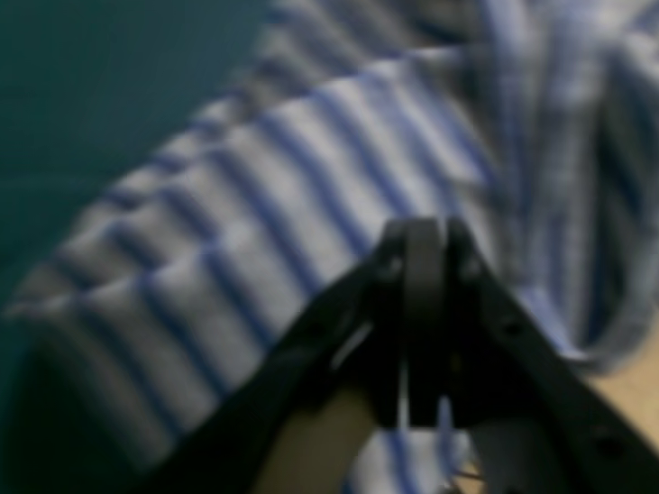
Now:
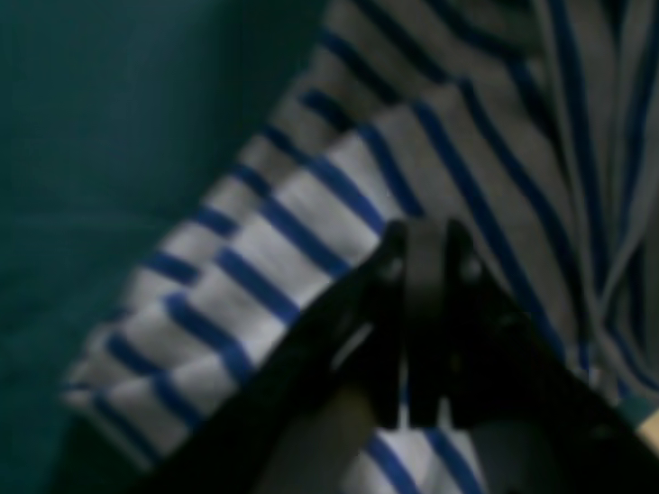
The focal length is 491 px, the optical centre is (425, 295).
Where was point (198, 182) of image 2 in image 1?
[149, 144]
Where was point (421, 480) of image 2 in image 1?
hidden
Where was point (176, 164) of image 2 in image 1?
[126, 127]
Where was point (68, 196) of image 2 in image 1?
[21, 160]
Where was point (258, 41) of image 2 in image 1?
[201, 7]
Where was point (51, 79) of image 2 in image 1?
out of view
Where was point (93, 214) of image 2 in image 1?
[47, 178]
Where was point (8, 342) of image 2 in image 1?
out of view
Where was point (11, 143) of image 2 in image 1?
out of view
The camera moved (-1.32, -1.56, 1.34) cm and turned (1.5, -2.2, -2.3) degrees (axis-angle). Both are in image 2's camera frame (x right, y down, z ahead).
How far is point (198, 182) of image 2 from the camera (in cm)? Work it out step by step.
Match in image 1: (149, 144)
Lens distortion: small
With the camera's turn undone = (149, 144) rotated by (-1.5, 2.2, 2.3) degrees = (181, 151)
Disparity in y = 151 − 182 = -31 px
Pixels from centre = 151 − 295 = -144 px
Depth = (focal length × move down − pixels from centre × move ahead) / disparity = (491 × (-1.56) − (-144) × 1.34) / (-31) = (-765.96 − (-192.96)) / (-31) = -573 / (-31) = 18.5 cm
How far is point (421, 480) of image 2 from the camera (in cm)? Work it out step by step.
Match in image 1: hidden, so can't triangulate
Depth by eye ≈ 16.9 cm
